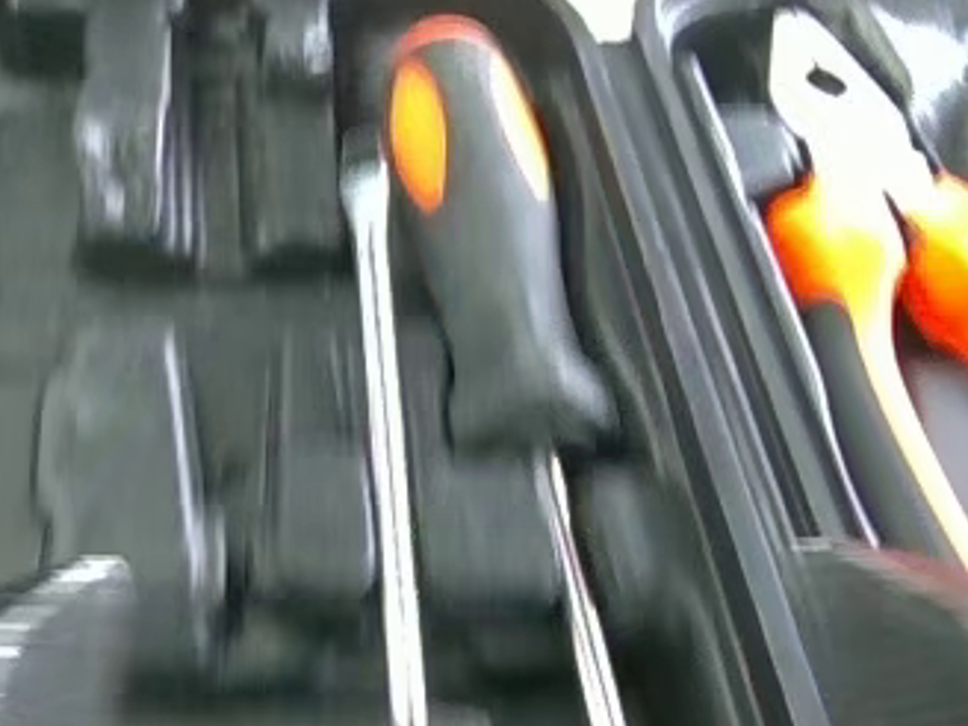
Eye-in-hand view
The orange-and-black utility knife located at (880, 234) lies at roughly 17cm from the camera.
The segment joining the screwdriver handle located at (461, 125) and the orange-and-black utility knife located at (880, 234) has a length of 7cm.
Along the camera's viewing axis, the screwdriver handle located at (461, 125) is 18cm out.
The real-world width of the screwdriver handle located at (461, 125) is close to 2cm.
